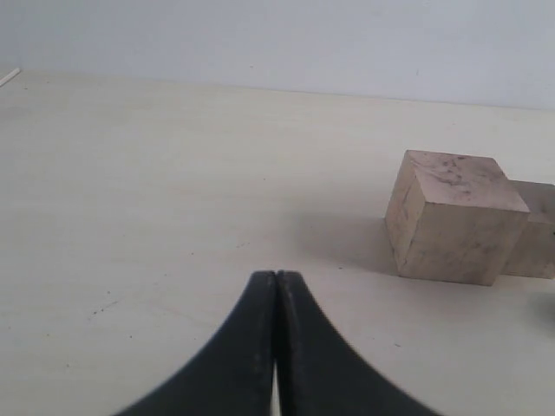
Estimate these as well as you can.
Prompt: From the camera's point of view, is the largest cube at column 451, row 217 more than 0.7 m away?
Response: No

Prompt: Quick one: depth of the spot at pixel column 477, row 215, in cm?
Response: About 31.2 cm.

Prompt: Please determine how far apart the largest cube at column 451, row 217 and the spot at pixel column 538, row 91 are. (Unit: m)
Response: Straight line: 0.468 m.

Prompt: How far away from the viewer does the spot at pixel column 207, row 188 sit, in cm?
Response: Close to 44.0 cm.

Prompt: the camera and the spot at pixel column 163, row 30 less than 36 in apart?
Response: Yes

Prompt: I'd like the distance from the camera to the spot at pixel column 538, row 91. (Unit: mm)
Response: That's 657 mm.

